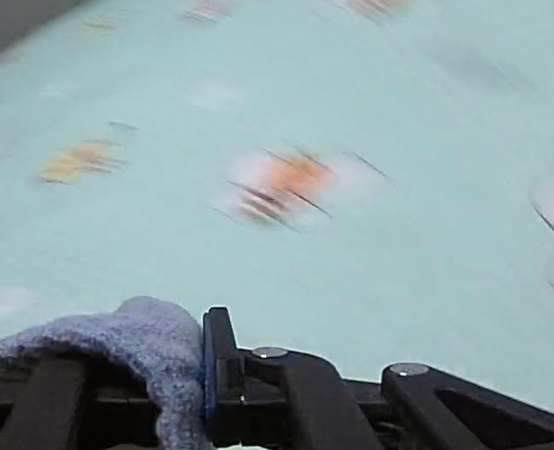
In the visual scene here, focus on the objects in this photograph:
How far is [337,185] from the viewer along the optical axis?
0.602 metres

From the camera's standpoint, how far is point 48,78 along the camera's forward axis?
130.0 centimetres

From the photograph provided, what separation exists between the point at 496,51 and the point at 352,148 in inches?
7.90

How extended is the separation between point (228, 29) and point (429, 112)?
52.6 centimetres

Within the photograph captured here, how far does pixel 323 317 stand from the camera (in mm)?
481

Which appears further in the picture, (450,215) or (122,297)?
(122,297)

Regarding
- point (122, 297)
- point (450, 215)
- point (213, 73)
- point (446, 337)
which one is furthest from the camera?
point (213, 73)

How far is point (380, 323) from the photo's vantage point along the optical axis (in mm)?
455

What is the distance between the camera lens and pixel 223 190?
674mm

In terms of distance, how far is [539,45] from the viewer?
2.057ft

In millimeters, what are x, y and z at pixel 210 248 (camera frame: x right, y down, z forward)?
(-62, 22, 607)

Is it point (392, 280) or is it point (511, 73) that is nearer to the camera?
point (392, 280)

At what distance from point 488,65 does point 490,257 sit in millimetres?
275

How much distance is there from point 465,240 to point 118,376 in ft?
1.376

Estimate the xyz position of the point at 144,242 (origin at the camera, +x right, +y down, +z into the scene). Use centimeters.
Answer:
(-13.7, 1.9, 65.9)

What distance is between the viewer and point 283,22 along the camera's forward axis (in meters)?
0.965

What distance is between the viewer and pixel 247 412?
93mm

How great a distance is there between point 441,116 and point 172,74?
52.4cm

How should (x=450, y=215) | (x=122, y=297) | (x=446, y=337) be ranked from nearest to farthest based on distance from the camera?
(x=446, y=337), (x=450, y=215), (x=122, y=297)

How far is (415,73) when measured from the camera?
695 millimetres

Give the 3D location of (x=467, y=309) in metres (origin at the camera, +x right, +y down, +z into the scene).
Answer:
(0.133, 0.059, 0.429)

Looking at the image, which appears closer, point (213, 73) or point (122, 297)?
point (122, 297)

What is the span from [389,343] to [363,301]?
4.9cm
